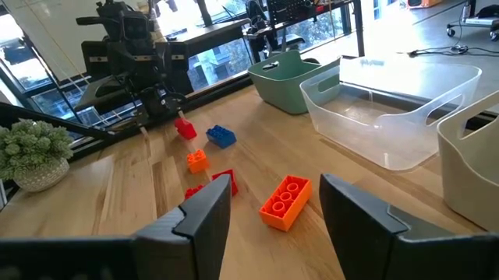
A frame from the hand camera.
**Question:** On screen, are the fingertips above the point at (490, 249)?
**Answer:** yes

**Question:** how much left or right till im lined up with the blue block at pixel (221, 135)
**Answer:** left by 7.4 cm

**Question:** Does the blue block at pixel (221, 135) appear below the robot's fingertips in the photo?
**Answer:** no

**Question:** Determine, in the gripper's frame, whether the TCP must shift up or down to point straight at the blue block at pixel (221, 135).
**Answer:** down

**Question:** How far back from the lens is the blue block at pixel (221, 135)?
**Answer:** approx. 47.6 cm

